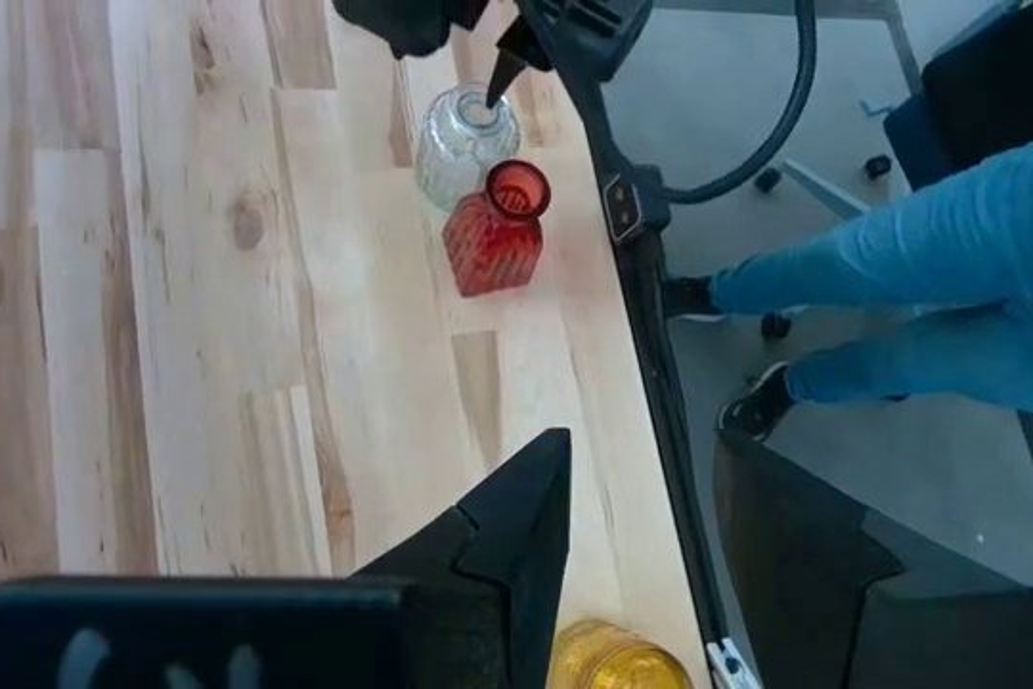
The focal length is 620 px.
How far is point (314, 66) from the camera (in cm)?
43.6
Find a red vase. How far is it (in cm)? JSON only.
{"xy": [494, 230], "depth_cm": 37.1}
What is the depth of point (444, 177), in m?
0.405
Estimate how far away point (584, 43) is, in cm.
27.6
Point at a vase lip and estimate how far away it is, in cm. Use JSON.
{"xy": [515, 175], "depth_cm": 34.6}
